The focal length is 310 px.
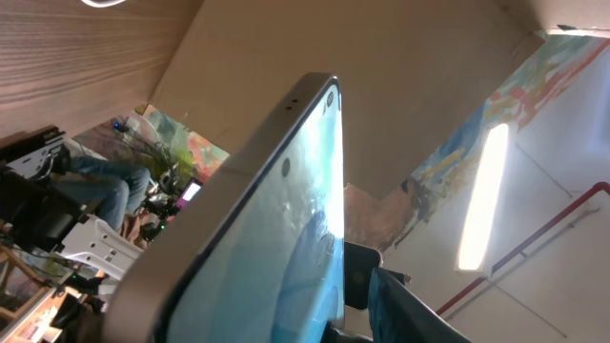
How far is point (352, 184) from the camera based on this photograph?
1027 mm

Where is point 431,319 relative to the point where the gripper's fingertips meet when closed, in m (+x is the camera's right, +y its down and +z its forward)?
(0.026, -0.004, -0.034)

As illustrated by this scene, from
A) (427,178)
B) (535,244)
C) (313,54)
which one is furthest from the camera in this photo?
(427,178)

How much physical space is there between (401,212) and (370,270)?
3205mm

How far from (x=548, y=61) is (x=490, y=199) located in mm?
1086

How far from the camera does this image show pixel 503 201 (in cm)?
219.3

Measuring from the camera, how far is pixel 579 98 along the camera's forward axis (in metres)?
2.12

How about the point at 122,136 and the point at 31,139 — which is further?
the point at 122,136

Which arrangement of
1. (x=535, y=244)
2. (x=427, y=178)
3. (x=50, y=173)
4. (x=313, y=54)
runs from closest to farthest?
(x=50, y=173) → (x=313, y=54) → (x=535, y=244) → (x=427, y=178)

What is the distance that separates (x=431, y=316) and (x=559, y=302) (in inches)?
98.56

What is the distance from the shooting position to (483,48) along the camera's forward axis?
2.633 ft

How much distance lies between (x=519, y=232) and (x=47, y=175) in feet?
8.17

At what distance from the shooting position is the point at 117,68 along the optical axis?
61.6cm

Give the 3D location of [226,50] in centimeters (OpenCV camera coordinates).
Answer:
(-21.6, -33.4, 84.0)

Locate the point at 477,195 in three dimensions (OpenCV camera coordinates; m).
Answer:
(1.219, 0.165, 2.173)

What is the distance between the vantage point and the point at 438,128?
0.91 meters

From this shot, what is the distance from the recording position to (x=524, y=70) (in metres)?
2.23

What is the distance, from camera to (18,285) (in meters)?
2.30

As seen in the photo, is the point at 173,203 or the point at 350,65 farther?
the point at 173,203

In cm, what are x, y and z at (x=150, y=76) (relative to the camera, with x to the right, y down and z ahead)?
(-40.8, -25.1, 80.6)

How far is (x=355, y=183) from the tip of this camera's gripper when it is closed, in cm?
94.2

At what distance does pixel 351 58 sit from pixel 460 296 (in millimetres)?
2097

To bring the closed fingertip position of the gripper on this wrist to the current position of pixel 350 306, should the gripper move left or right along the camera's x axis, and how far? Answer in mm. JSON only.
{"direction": "right", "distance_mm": 32}

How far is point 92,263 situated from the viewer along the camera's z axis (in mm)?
429

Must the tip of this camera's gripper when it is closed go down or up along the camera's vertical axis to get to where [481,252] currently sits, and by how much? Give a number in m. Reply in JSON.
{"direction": "down", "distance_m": 0.513}

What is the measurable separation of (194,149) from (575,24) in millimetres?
2342

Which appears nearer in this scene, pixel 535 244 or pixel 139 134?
pixel 535 244
